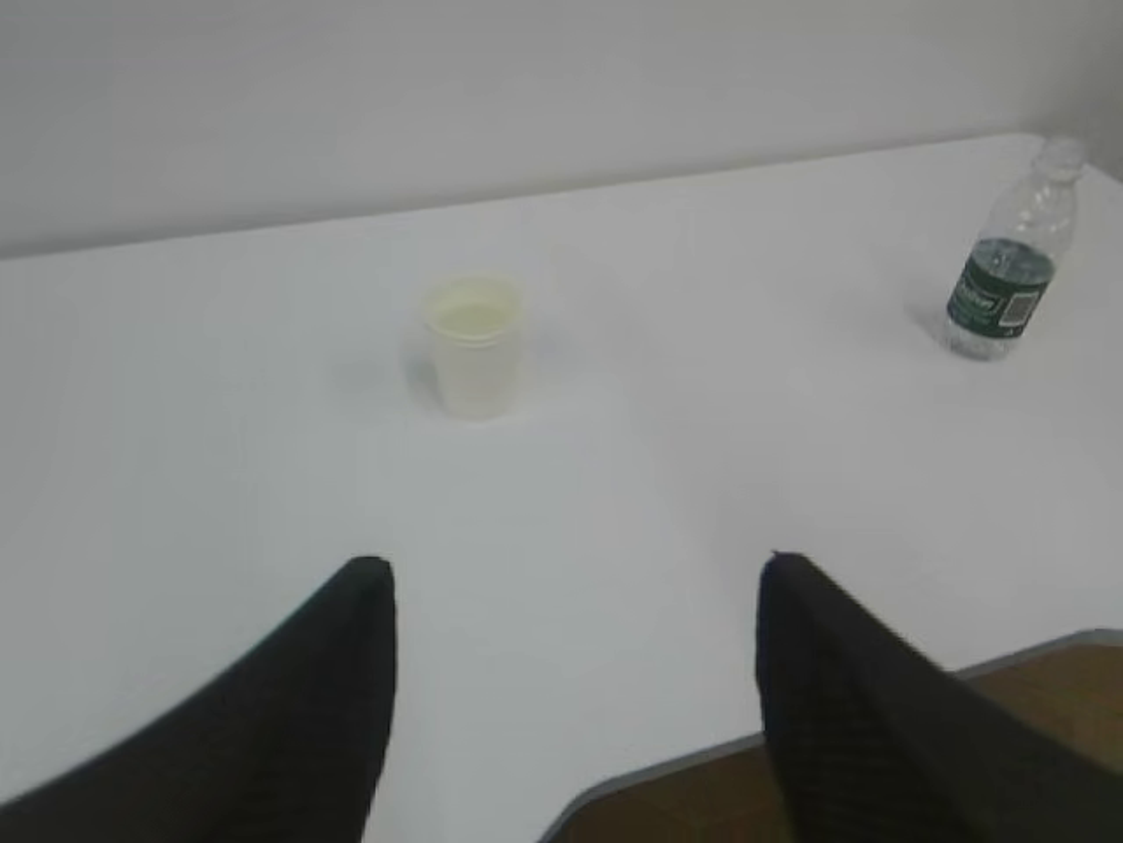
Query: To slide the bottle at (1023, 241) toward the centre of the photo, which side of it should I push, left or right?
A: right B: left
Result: A
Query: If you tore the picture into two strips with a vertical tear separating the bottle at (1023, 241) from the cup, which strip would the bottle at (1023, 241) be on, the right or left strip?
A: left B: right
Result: B
